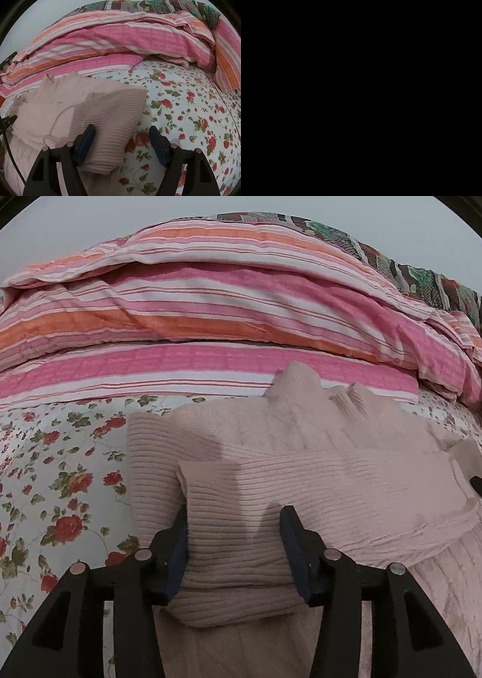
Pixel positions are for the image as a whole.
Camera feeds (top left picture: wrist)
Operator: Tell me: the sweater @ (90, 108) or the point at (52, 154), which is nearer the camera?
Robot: Going with the point at (52, 154).
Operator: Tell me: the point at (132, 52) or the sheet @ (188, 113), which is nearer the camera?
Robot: Going with the sheet @ (188, 113).
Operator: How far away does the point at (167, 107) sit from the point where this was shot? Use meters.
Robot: That's 0.139 meters.
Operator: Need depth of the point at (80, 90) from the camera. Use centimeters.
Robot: It's 17.8 centimeters away.
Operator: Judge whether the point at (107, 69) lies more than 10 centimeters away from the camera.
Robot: yes
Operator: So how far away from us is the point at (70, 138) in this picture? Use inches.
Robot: Close to 4.0 inches.
